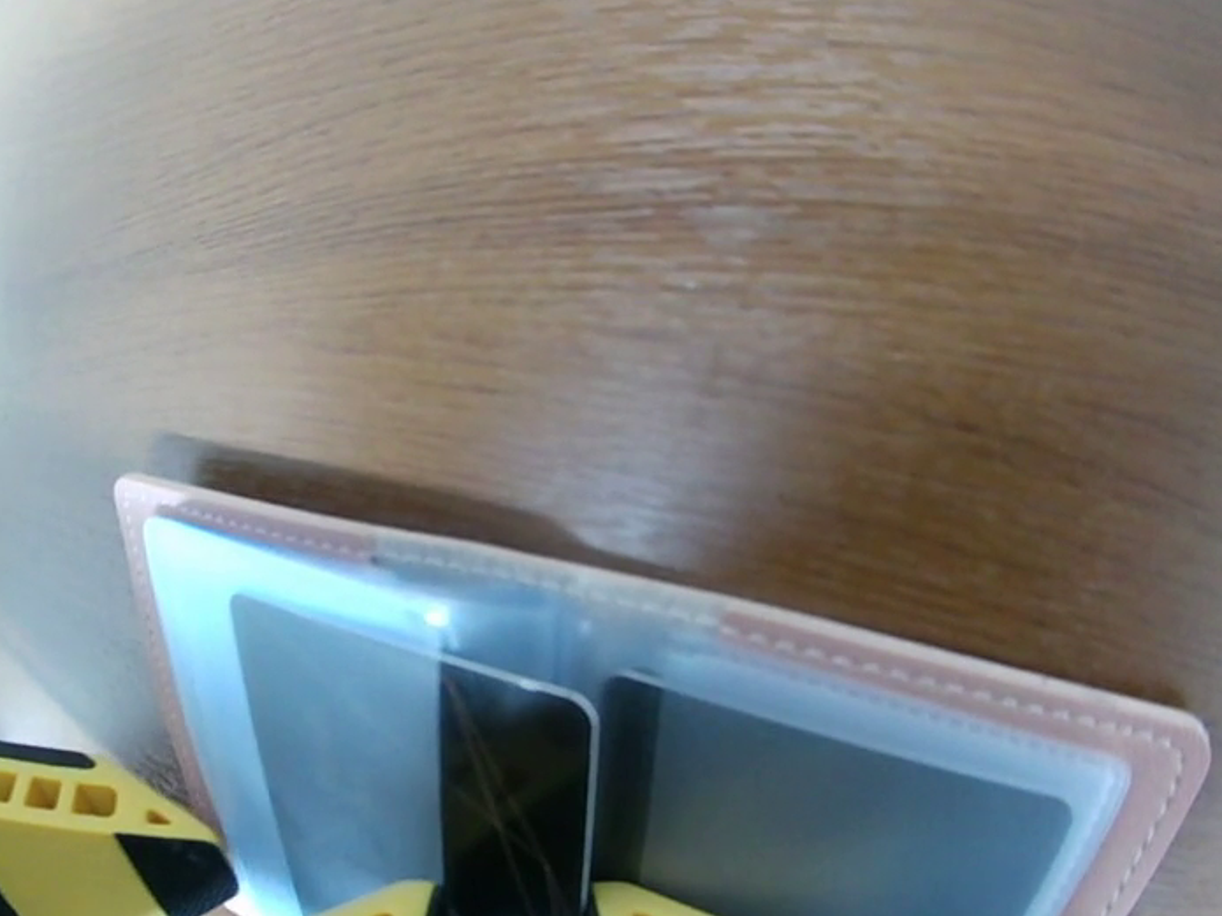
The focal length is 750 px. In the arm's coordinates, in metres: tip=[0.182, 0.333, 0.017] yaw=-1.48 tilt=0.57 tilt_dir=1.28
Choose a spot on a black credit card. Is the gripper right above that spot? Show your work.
Black credit card: pixel (516, 783)
Going straight down, the gripper lands at: (551, 892)
Offset right in the image ≈ -0.001 m
Offset up in the image ≈ 0.023 m
Image right, in the arm's axes = (cos(yaw), sin(yaw)) = (cos(-1.48), sin(-1.48)) = (0.091, -0.996)
Image up, in the arm's axes = (-sin(yaw), cos(yaw)) = (0.996, 0.091)
Move = offset right × image right + offset up × image up = -0.001 × (0.091, -0.996) + 0.023 × (0.996, 0.091) = (0.023, 0.003) m
Target = tip + move = (0.182, 0.333) + (0.023, 0.003) = (0.205, 0.336) m
Distance to move = √(0.023² + 0.003²) = 0.023 m
Lined up (within 0.02 m)? 0.023 ≥ 0.02, so no
